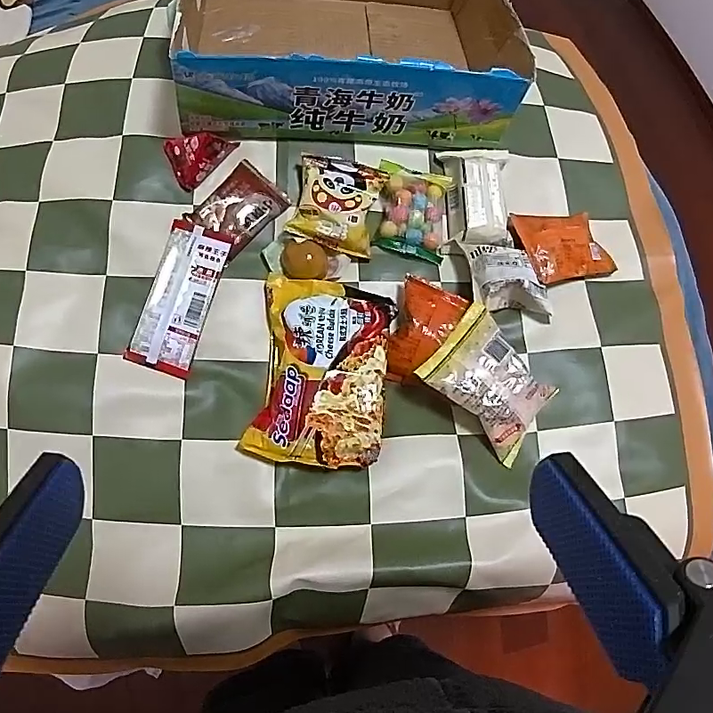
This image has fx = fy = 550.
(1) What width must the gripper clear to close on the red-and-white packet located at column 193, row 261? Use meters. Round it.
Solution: 0.05 m
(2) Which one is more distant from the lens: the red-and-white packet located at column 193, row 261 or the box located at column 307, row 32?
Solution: the box
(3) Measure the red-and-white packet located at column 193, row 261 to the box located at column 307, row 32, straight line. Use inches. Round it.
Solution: 12 in
